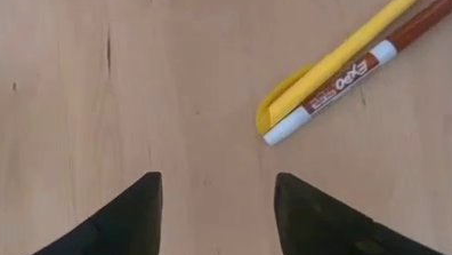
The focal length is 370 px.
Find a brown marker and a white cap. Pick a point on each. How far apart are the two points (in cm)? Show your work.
Brown marker: at (448, 4), depth: about 20.4 cm
White cap: at (298, 118), depth: about 22.5 cm
Difference across the image: about 10.0 cm
Depth difference = 22.5 - 20.4 = 2.1 cm
Straight-line distance = sqrt(difference across the image^2 + depth difference^2) = sqrt(10.0^2 + 2.1^2) = 10.2 cm
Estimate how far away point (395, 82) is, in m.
0.217
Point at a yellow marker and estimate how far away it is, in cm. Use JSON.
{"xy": [305, 81], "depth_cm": 22.3}
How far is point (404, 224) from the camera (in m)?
0.212
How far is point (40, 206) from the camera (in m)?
0.284
